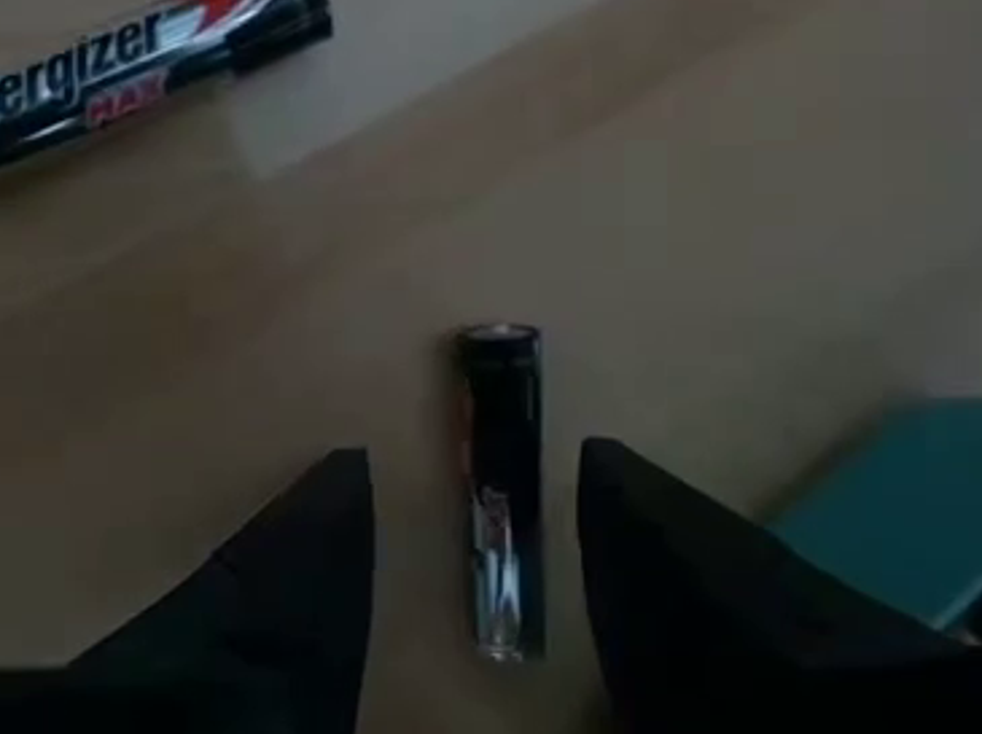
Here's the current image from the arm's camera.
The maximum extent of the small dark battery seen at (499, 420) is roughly 2 inches.
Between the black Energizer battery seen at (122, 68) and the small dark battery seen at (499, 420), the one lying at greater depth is the small dark battery.
